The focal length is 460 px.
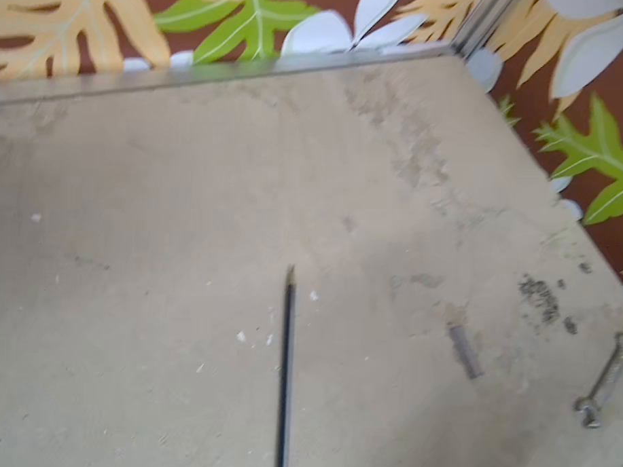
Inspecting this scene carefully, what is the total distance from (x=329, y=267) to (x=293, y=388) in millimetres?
108

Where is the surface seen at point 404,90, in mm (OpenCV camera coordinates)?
(121, -171, 582)

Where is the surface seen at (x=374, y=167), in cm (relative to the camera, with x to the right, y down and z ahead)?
(6.9, -6.6, 49.1)

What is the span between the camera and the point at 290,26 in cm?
51.6

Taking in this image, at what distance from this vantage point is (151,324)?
331 mm

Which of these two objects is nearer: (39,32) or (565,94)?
(39,32)

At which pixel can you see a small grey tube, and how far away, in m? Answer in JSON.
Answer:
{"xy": [463, 347], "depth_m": 0.423}

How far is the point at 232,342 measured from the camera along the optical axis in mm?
345

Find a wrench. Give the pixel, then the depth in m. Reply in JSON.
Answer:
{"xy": [606, 380], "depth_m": 0.470}

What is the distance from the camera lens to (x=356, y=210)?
45.4cm

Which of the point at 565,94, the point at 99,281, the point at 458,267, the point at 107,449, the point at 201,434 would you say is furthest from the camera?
the point at 565,94

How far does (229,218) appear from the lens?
15.57 inches

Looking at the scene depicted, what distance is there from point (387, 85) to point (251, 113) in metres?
0.200

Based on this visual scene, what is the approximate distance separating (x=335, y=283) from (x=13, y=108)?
0.286 metres

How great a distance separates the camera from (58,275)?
1.065 ft

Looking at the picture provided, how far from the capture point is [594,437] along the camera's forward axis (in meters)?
0.432

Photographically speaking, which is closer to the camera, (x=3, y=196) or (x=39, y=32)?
(x=3, y=196)

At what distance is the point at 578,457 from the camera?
0.412m
